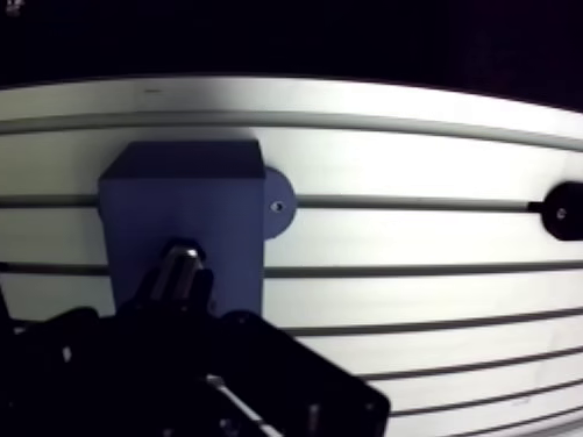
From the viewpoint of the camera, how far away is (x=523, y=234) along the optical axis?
302 millimetres

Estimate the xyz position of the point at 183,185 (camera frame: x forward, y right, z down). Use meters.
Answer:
(0.187, -0.046, -0.014)

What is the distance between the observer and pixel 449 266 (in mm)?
311

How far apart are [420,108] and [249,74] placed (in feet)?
0.34

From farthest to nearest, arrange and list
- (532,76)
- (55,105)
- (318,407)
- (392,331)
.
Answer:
(392,331) > (532,76) > (55,105) > (318,407)

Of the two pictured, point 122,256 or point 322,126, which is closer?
point 122,256

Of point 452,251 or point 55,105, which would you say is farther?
point 452,251

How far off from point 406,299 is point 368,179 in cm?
9.8

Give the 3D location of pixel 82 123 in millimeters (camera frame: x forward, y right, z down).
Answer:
(244, -125, -58)

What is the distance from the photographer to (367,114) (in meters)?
0.26

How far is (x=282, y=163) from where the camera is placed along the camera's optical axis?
0.26m

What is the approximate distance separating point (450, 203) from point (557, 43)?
139mm

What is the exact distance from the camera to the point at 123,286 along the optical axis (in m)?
0.20

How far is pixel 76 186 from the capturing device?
252 mm

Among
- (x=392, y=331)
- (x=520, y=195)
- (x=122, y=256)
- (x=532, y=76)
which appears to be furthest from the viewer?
(x=392, y=331)

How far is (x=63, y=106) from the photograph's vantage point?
9.12 inches

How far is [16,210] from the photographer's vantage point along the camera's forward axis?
0.827 ft

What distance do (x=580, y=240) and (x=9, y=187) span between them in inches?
15.90

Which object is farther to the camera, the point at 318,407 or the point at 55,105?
the point at 55,105

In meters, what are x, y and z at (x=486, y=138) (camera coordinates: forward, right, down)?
(0.272, 0.130, -0.053)

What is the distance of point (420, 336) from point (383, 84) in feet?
0.63

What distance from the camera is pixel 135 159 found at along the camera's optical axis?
0.690ft

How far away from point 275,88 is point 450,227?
0.15 meters
